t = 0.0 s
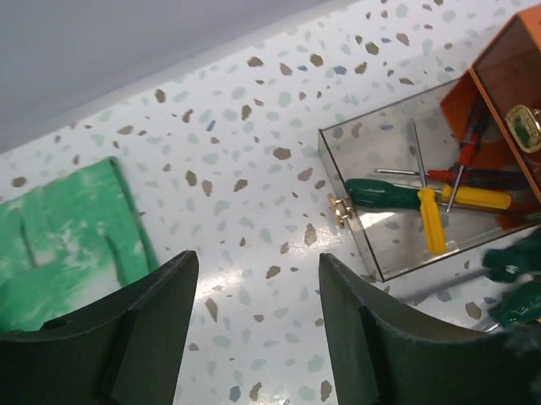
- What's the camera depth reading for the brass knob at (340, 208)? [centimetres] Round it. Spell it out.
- thirty-four centimetres
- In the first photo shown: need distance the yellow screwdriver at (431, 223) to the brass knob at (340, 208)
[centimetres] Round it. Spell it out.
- nine centimetres
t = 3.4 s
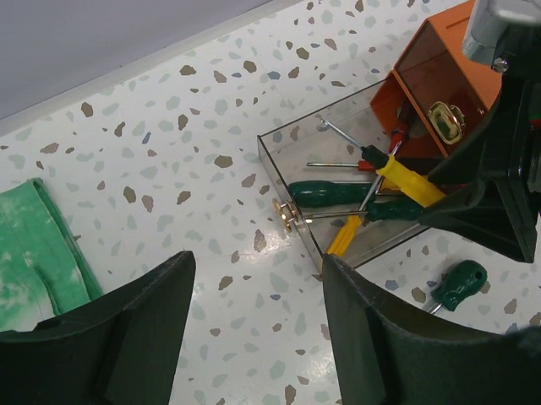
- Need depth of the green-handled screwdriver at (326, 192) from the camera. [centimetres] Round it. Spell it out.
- thirty-five centimetres
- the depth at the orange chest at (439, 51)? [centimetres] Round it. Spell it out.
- twenty-seven centimetres
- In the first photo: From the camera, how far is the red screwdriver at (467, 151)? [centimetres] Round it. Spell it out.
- thirty-five centimetres
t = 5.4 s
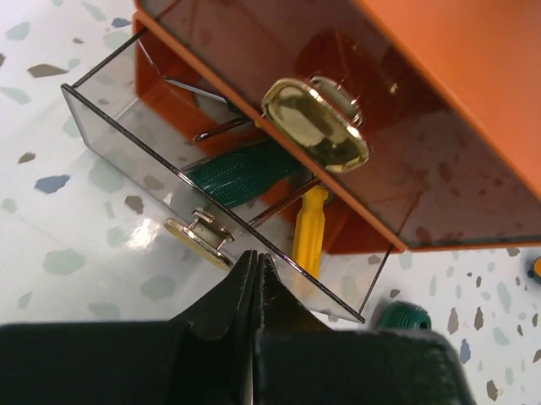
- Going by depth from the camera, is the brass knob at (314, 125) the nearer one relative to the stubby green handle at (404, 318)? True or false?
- true
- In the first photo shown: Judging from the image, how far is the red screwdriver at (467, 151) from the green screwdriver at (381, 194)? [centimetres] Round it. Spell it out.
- ten centimetres
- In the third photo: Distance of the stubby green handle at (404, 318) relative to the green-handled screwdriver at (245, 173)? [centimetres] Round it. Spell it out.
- fourteen centimetres
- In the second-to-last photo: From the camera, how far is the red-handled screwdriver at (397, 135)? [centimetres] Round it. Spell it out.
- thirty-eight centimetres
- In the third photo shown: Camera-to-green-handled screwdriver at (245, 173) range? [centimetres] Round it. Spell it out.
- nineteen centimetres
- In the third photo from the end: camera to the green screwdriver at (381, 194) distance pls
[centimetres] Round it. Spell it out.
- thirty-four centimetres
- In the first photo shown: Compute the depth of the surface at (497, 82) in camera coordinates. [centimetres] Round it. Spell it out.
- twenty-nine centimetres
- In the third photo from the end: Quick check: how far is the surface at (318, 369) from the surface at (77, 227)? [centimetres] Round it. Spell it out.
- thirty-one centimetres
